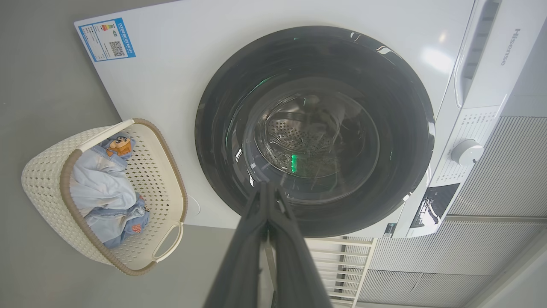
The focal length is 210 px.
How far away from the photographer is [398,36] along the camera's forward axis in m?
0.337

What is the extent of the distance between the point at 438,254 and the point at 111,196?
2.086 metres

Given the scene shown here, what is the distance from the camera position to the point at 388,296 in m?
1.964

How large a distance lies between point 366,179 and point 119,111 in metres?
0.566

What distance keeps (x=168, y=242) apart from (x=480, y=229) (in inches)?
76.59

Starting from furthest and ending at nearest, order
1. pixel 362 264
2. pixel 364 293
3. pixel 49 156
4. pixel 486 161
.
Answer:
pixel 364 293
pixel 362 264
pixel 486 161
pixel 49 156

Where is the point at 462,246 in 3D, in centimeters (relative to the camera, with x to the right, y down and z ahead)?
(138.7, 71.7, 149.9)

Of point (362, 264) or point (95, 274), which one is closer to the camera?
point (95, 274)

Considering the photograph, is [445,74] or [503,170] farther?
[503,170]

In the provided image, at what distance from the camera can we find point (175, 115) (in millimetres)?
455

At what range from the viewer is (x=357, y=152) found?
18.92 inches

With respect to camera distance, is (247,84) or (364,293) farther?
(364,293)

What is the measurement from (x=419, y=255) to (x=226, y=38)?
2.014m

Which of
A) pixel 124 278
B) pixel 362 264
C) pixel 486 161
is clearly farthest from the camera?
pixel 362 264

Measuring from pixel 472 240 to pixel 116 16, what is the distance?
220.8cm

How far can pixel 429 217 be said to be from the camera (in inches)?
21.51

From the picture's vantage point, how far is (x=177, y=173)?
51.7 centimetres

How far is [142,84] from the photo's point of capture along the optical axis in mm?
423

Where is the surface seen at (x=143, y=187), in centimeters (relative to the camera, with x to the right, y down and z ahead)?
(-31.9, 9.6, 52.1)

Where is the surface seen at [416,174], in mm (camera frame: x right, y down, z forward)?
(280, 51, 410)

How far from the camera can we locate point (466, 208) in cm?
135.7

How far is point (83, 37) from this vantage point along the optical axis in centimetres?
38.3

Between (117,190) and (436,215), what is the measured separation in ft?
2.433
